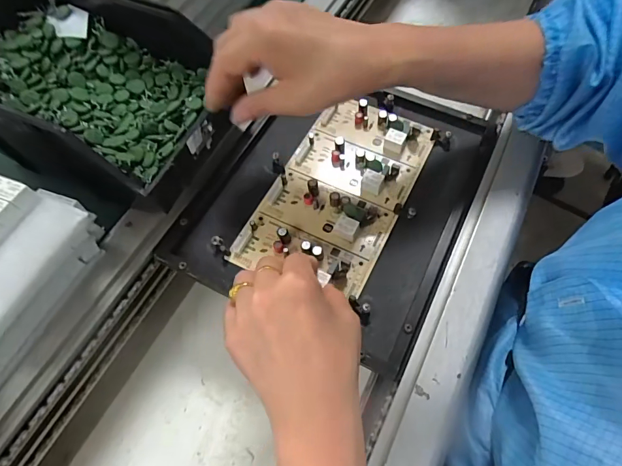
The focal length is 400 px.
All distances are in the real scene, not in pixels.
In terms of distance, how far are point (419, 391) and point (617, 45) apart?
0.987ft

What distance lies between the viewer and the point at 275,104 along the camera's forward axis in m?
0.30

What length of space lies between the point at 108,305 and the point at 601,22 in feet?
1.50

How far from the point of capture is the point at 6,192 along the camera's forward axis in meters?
0.30

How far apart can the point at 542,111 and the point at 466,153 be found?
0.09m

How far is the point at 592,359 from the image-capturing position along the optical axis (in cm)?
20.5

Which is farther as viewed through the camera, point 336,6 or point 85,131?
point 336,6

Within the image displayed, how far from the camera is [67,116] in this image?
36.2cm

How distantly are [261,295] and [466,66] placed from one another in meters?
0.23

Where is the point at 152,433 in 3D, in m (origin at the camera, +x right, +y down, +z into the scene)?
(-0.154, 0.197, 0.403)

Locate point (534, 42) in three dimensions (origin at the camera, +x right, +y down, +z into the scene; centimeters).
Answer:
(17.5, -14.8, 29.4)

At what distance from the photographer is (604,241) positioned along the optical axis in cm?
24.2

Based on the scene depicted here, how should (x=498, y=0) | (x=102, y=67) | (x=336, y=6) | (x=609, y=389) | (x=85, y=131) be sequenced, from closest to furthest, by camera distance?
(x=609, y=389)
(x=85, y=131)
(x=102, y=67)
(x=336, y=6)
(x=498, y=0)

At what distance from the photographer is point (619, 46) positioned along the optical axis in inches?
11.00

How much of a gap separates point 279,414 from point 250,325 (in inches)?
2.20

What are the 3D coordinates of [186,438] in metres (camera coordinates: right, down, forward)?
(-0.120, 0.201, 0.398)

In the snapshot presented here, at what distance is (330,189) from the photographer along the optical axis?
1.287 ft

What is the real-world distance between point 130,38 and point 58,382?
1.029ft

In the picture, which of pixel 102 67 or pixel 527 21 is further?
pixel 102 67

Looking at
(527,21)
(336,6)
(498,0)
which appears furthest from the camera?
(498,0)

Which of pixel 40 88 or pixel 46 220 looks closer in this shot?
pixel 46 220

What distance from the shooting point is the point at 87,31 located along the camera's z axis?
388mm

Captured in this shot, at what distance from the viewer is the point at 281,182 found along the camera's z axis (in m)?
0.39
